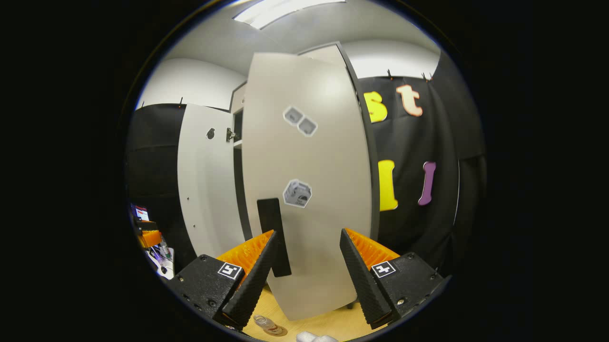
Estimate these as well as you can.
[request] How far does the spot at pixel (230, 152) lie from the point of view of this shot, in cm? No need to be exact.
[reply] 52 centimetres
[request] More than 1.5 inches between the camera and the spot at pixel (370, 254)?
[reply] Yep
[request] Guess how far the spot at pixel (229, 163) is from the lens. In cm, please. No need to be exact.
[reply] 51 centimetres
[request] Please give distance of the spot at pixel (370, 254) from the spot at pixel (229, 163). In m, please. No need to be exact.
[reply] 0.57 metres
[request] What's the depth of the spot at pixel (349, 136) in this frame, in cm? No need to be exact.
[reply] 29 centimetres
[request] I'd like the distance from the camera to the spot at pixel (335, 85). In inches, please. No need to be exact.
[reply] 11 inches
